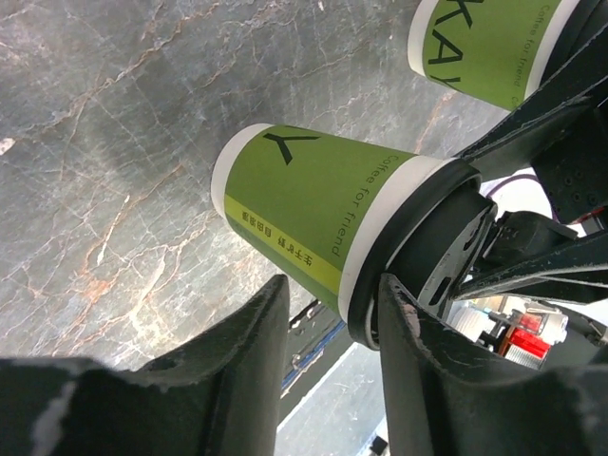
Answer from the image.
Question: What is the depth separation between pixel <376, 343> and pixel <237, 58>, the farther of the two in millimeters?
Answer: Roughly 41 mm.

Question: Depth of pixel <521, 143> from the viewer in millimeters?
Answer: It's 187 mm away.

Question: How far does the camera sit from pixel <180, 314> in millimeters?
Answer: Maybe 239 mm.

